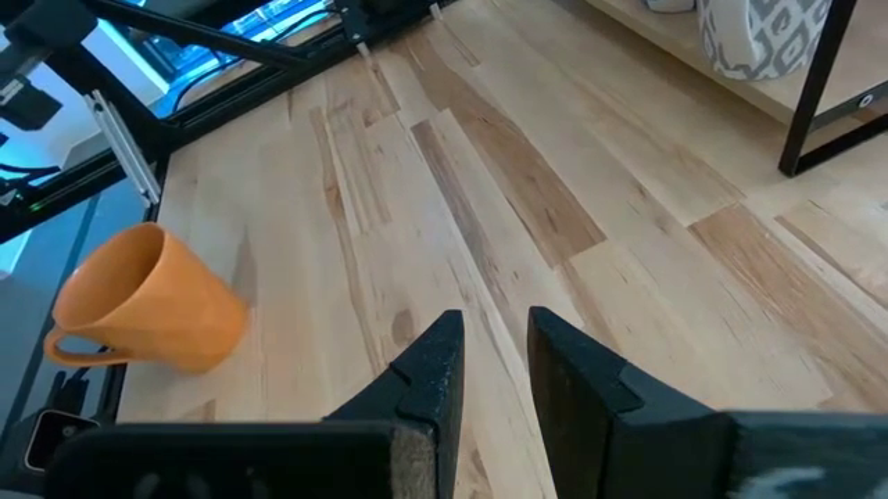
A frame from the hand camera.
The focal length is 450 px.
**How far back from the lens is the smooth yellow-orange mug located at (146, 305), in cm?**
It's about 29.0 centimeters away.

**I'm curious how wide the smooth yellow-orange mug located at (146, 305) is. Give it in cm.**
Looks like 10.8 centimeters.

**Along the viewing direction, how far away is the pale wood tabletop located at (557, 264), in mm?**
Estimated at 306 millimeters.

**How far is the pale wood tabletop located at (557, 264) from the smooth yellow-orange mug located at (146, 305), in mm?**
I get 272 millimeters.

